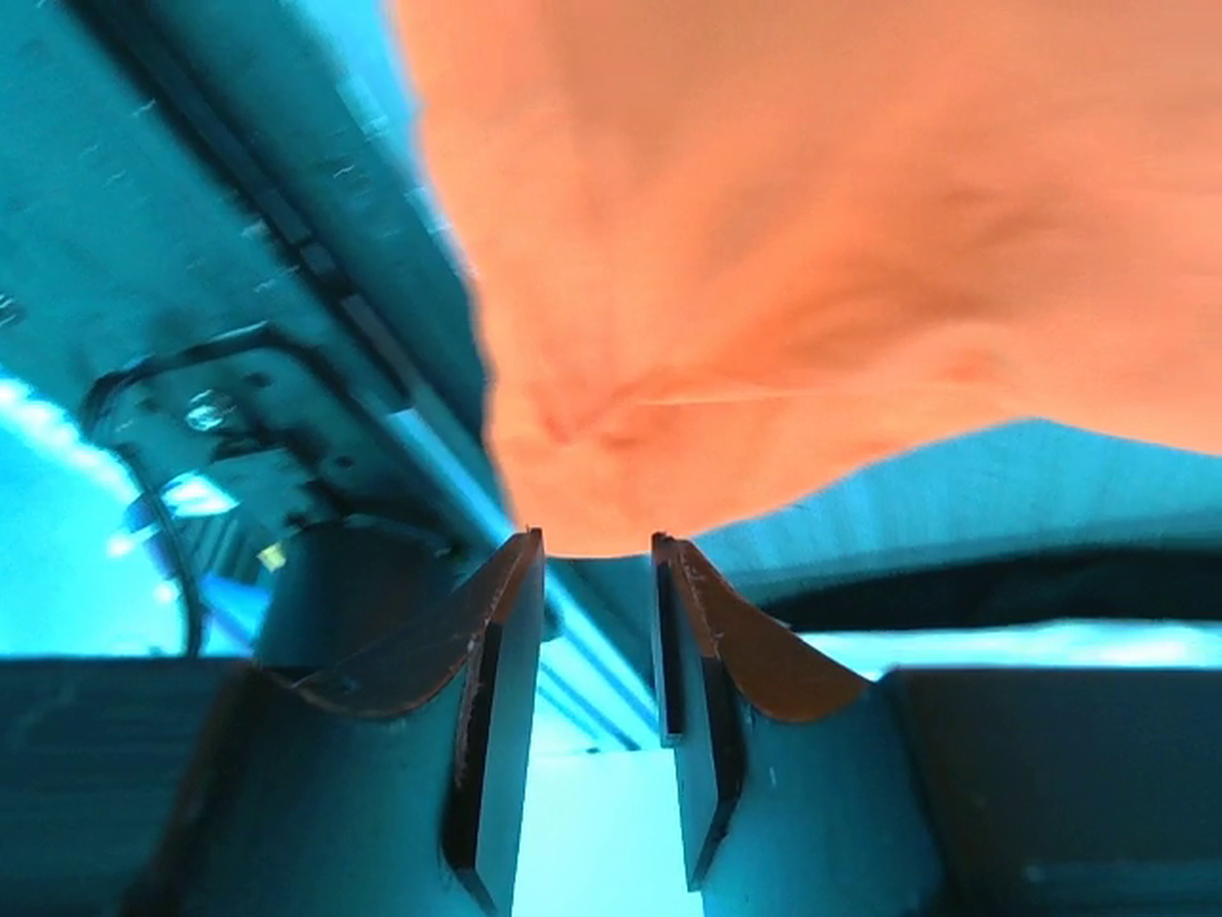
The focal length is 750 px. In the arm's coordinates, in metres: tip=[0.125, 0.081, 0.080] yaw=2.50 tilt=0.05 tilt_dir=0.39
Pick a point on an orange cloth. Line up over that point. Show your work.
Orange cloth: at (787, 243)
Where the gripper would land: (608, 355)
Error right in the image ≈ 0.038 m
Error up in the image ≈ 0.031 m
Image right, in the arm's axes = (cos(yaw), sin(yaw)) = (cos(2.50), sin(2.50)) = (-0.801, 0.598)
Image up, in the arm's axes = (-sin(yaw), cos(yaw)) = (-0.598, -0.801)
Move = error right * image right + error up * image up = 0.038 * (-0.801, 0.598) + 0.031 * (-0.598, -0.801) = (-0.049, -0.002) m
Target = tip + move = (0.125, 0.081) + (-0.049, -0.002) = (0.076, 0.079) m
Length of the move = sqrt((-0.049)^2 + (-0.002)^2) = 0.049 m
Lined up before moving (within 0.02 m)? 0.049 >= 0.02, so no
